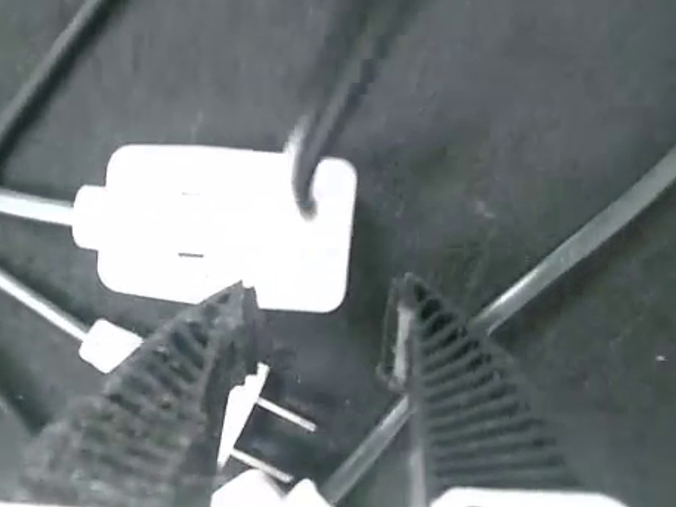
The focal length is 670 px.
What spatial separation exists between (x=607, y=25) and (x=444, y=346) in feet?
0.290

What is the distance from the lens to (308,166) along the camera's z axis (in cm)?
14.7

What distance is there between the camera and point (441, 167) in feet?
0.498

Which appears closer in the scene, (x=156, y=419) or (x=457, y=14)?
(x=156, y=419)

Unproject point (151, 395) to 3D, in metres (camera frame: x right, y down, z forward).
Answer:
(-0.027, 0.020, 0.097)

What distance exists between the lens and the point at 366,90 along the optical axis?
0.488 ft

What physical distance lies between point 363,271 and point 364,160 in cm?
2.5

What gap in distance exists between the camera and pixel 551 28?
0.149m

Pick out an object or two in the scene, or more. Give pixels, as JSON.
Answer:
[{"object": "cords", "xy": [590, 241]}]

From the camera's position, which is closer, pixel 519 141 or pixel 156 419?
pixel 156 419

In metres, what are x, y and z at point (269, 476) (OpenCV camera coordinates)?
(-0.016, 0.051, 0.158)

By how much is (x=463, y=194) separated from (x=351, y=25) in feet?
0.149

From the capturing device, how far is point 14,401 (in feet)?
0.501

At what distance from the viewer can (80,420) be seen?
0.301 feet

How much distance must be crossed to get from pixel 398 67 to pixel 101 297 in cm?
8.5

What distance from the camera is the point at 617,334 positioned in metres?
0.159

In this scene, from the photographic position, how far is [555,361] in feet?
0.522

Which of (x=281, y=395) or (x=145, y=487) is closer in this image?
(x=145, y=487)
